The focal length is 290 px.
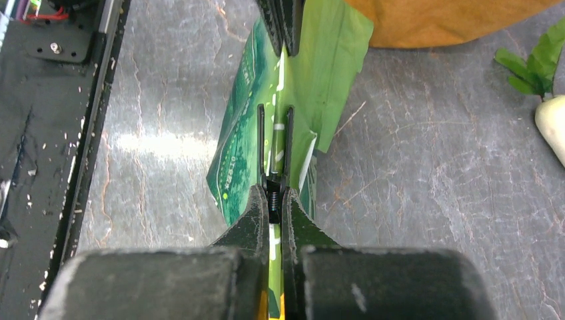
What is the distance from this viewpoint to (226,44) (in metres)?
0.392

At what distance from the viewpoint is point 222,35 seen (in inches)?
15.53

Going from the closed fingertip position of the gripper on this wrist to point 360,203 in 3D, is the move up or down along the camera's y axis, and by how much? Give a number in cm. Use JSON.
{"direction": "down", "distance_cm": 3.7}

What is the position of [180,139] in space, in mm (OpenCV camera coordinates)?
(-126, -26, 359)

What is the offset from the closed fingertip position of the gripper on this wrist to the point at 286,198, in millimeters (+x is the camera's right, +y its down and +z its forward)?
(4, -1, -22)

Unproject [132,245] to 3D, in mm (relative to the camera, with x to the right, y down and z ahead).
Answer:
(-171, 98, 328)

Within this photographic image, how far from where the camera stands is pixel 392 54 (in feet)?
1.357

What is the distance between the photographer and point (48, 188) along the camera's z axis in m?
0.330

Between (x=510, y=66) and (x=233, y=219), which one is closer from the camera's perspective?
(x=233, y=219)

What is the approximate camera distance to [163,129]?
360mm

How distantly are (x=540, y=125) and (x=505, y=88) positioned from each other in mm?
69

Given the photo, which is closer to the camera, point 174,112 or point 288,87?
point 288,87

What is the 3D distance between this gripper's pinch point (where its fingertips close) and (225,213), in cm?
9.5

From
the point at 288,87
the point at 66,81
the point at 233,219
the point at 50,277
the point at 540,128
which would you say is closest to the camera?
the point at 288,87

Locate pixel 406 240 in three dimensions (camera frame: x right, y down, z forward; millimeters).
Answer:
(157, 100, 359)

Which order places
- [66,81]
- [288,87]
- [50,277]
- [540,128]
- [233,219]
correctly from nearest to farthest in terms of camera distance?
[288,87]
[233,219]
[50,277]
[66,81]
[540,128]

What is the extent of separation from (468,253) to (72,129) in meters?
0.517

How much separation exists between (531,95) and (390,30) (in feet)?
0.812

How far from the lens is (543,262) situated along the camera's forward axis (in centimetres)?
37.0

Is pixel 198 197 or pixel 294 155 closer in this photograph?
pixel 294 155

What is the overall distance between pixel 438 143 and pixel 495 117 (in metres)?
0.100

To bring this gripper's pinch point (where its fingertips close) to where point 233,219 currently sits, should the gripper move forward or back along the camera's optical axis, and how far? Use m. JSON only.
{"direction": "forward", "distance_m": 0.074}

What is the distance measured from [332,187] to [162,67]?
27.1cm

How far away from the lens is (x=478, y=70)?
42.2cm

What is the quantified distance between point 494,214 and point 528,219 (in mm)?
49

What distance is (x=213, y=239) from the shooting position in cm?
33.7

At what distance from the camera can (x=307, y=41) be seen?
194 millimetres
